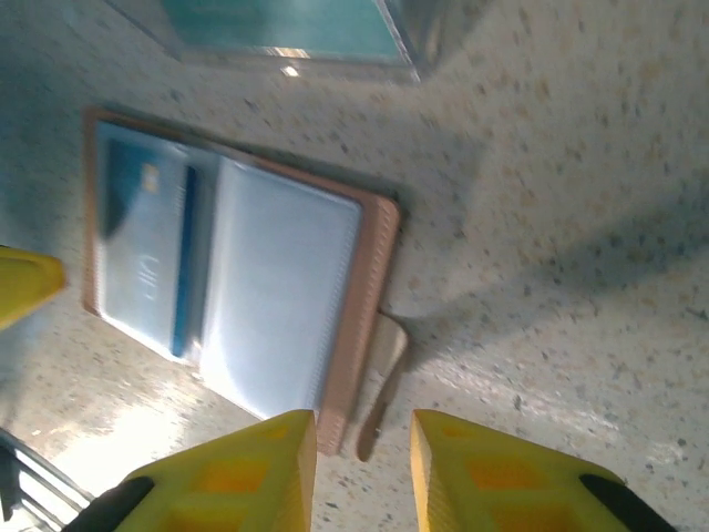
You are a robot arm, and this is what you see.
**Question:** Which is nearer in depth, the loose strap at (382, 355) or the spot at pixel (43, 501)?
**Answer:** loose strap at (382, 355)

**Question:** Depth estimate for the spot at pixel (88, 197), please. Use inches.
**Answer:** 8.5

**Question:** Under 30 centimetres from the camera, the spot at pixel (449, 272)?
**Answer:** yes

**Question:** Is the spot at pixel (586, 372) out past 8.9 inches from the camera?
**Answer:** no

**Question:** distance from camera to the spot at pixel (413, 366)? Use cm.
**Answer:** 15.3

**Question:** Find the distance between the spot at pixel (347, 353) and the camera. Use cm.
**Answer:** 15.4

